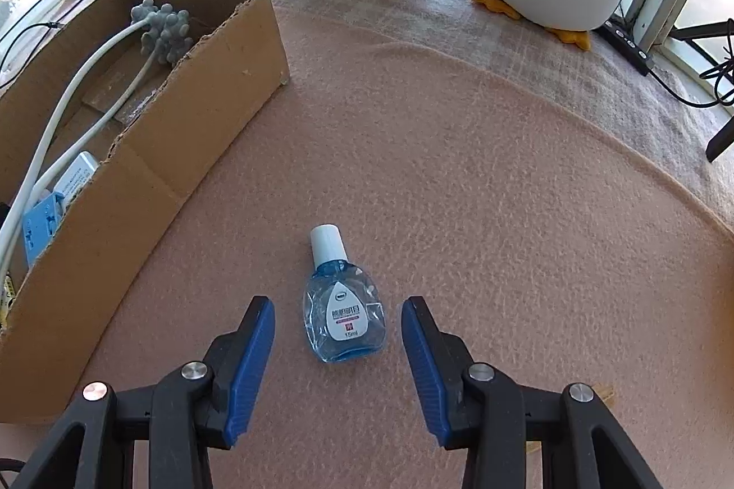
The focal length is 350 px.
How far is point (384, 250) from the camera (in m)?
0.151
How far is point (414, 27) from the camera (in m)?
0.214
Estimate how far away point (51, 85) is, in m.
0.181
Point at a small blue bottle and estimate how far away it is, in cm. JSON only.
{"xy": [342, 308], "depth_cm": 12.6}
